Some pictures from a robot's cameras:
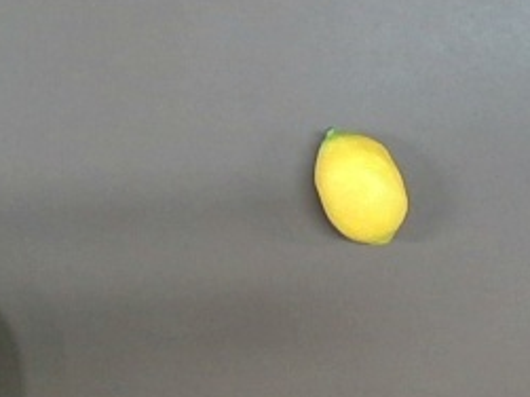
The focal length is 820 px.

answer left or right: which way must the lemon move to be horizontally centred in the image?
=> left
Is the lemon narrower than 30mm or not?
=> no
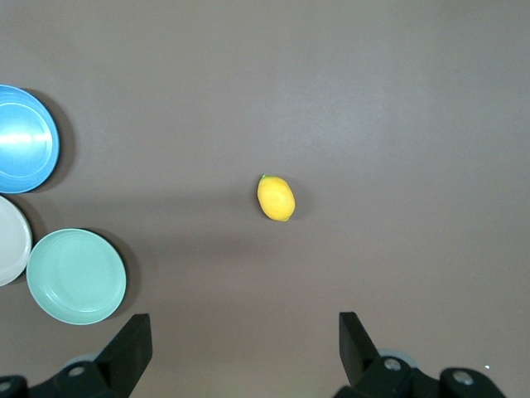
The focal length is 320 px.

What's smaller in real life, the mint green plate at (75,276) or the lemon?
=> the lemon
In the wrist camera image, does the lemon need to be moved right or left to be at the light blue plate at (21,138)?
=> left
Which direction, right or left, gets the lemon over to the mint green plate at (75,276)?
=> left
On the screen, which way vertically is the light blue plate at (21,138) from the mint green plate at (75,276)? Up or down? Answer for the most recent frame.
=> up
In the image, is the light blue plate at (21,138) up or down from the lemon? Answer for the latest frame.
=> up
